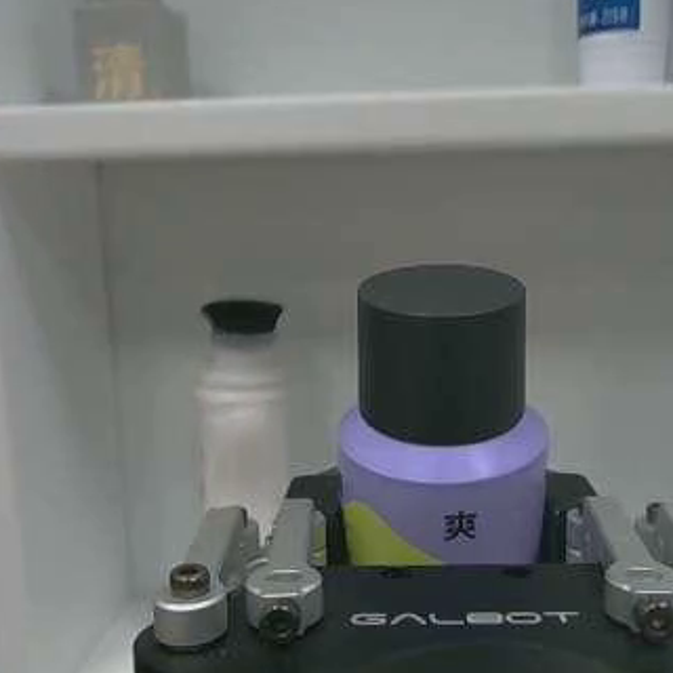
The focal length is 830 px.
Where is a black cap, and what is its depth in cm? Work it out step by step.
Location: (230, 314)
Endpoints: (204, 314), (278, 319)
Size in pixels = √((278 − 204)² + (319 − 314)²) = 74 px
Physical size ≈ 2.8 cm
Depth = focal length × physical size ÷ size in pixels = 830 × 2.8 ÷ 74 = 31.4 cm
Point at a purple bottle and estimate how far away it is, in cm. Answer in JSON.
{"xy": [444, 449], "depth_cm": 17.4}
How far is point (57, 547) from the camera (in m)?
0.322
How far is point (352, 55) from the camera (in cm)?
34.9
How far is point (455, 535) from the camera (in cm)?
17.4
